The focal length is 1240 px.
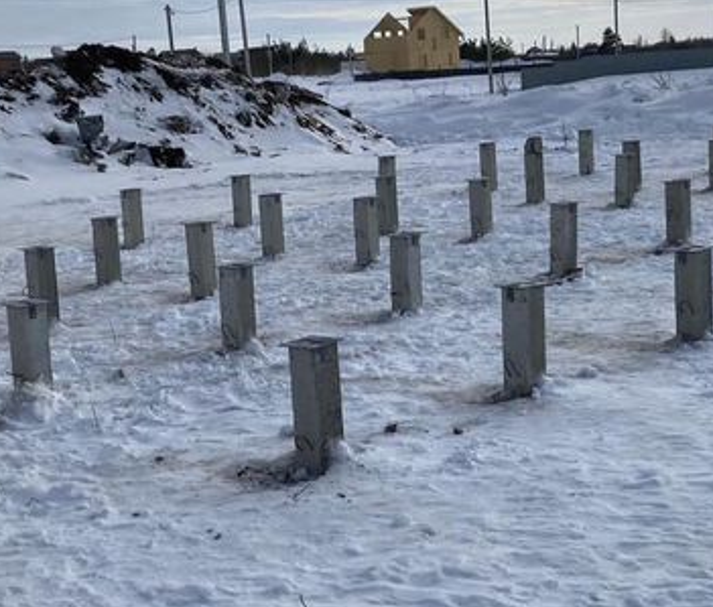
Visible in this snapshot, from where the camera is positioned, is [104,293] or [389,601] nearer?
[389,601]

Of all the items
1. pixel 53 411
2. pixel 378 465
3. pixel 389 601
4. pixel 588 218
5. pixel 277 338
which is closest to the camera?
pixel 389 601

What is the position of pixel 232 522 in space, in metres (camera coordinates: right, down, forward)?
(-0.47, 0.84, 4.77)

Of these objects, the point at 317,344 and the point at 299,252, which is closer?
the point at 317,344

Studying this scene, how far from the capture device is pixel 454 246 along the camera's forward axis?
11065 millimetres

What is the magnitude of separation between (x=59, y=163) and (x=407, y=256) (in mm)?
13612

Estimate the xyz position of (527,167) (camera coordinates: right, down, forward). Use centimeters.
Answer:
(188, -150, 1354)

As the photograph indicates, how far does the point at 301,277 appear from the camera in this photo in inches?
403

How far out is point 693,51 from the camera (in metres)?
37.5

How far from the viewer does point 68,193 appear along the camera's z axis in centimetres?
1818

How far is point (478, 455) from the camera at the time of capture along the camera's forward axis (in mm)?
5307

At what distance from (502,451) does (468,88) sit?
118ft

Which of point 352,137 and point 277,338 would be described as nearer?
point 277,338

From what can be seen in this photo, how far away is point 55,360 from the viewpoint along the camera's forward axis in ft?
25.3

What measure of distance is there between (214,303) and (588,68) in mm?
28973

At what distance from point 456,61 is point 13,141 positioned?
158 ft

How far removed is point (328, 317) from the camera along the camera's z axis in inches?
337

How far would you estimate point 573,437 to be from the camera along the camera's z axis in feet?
18.0

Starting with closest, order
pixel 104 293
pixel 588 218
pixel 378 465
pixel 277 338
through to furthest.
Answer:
pixel 378 465 < pixel 277 338 < pixel 104 293 < pixel 588 218

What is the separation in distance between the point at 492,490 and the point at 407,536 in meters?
0.55

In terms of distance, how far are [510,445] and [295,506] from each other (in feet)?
3.51

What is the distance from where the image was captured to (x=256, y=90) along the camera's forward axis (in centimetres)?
2641

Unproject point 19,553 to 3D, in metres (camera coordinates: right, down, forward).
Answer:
(-1.22, 0.91, 4.58)
